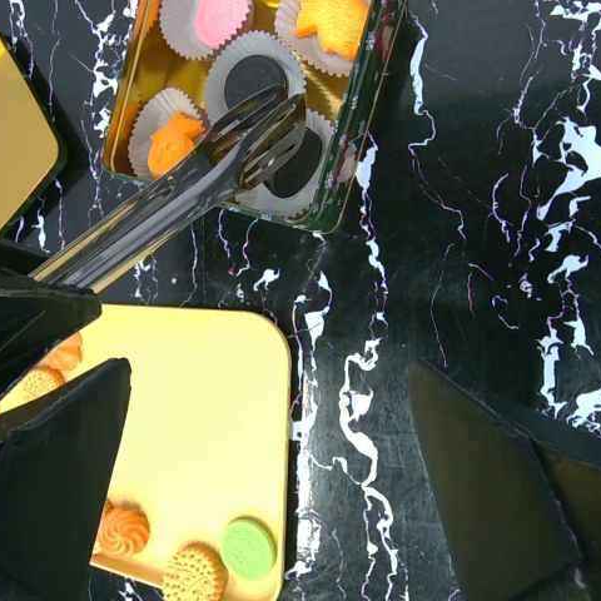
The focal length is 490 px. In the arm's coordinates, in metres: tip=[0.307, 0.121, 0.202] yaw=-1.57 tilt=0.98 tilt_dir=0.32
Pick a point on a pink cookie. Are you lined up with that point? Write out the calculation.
Pink cookie: at (222, 21)
Spot straight below the gripper: (392, 344)
Gap right in the picture ≈ -0.109 m
Gap up in the picture ≈ 0.230 m
Picture right, in the arm's axes = (cos(yaw), sin(yaw)) = (cos(-1.57), sin(-1.57)) = (0.001, -1.000)
Picture up, in the arm's axes = (-sin(yaw), cos(yaw)) = (1.000, 0.001)
Move = gap right × picture right + gap up × picture up = -0.109 × (0.001, -1.000) + 0.230 × (1.000, 0.001) = (0.230, 0.109) m
New position = tip + move = (0.307, 0.121) + (0.230, 0.109) = (0.537, 0.230) m
Length of the move = √(0.230² + 0.109²) = 0.255 m
Lined up (within 0.02 m)? 0.255 ≥ 0.02, so no
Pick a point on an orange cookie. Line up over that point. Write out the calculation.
Orange cookie: at (194, 576)
Spot straight below the gripper: (392, 344)
Gap right in the picture ≈ -0.145 m
Gap up in the picture ≈ -0.174 m
Picture right, in the arm's axes = (cos(yaw), sin(yaw)) = (cos(-1.57), sin(-1.57)) = (0.001, -1.000)
Picture up, in the arm's axes = (-sin(yaw), cos(yaw)) = (1.000, 0.001)
Move = gap right × picture right + gap up × picture up = -0.145 × (0.001, -1.000) + (-0.174) × (1.000, 0.001) = (-0.174, 0.145) m
New position = tip + move = (0.307, 0.121) + (-0.174, 0.145) = (0.133, 0.266) m
Length of the move = √((-0.174)² + 0.145²) = 0.226 m
Lined up before moving (within 0.02 m)? 0.226 ≥ 0.02, so no
